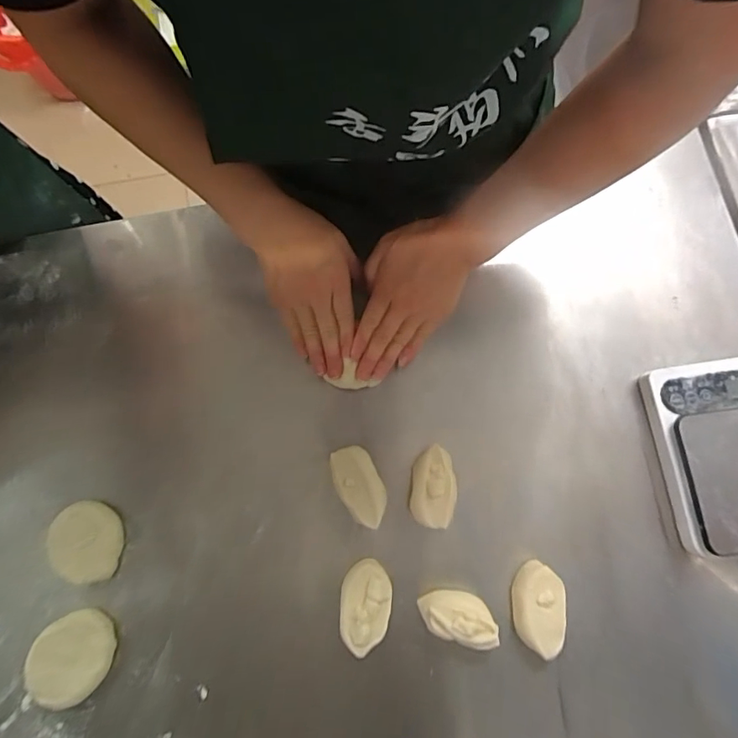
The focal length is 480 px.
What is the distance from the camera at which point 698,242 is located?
1.670 feet

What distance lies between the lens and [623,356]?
48.7cm

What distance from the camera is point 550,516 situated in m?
0.458

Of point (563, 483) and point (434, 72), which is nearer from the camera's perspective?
point (434, 72)

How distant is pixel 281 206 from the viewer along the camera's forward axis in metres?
0.426

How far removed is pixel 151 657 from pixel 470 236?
47.5 centimetres

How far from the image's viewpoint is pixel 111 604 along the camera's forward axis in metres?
0.437

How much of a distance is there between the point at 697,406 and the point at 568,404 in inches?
4.53

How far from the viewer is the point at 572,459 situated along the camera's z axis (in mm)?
464

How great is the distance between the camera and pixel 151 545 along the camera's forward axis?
44.8 centimetres

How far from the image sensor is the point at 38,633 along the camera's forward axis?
0.425 meters

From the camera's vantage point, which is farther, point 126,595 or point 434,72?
point 126,595

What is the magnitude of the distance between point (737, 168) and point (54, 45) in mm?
641

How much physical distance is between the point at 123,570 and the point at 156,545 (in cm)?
3.5

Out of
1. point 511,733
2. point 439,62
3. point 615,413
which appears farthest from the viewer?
point 615,413

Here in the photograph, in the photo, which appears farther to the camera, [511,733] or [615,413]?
[615,413]

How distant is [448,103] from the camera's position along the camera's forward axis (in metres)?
0.284

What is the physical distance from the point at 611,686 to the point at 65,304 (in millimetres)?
648

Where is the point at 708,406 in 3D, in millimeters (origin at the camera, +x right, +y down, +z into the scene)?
(320, 35, 452)

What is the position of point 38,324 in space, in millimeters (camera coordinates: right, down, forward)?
(-341, -45, 496)

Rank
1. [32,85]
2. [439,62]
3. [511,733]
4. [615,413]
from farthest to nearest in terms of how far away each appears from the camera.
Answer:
[32,85] > [615,413] > [511,733] > [439,62]

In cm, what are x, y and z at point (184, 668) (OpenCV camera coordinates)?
(-16.5, 26.8, 42.9)

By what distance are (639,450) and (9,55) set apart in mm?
1615
